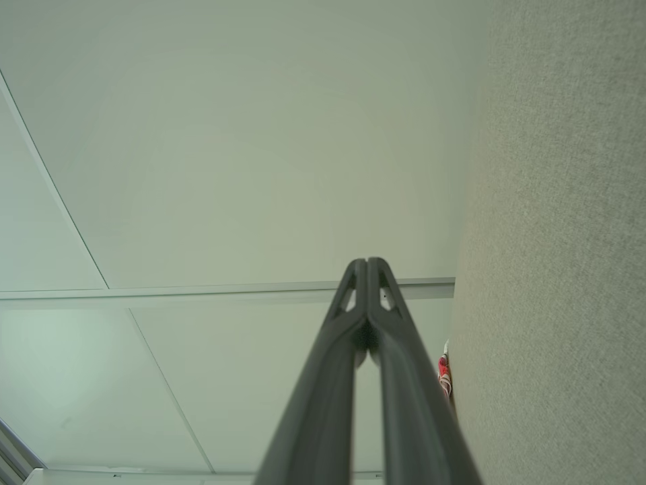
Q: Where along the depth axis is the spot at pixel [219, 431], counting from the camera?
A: 950 mm
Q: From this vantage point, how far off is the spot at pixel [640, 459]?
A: 132 mm
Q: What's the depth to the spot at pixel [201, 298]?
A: 722 mm
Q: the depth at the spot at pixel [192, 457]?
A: 1028 mm
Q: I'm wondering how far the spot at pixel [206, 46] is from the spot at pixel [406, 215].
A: 403 mm
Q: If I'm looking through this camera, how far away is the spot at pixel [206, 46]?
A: 476 mm
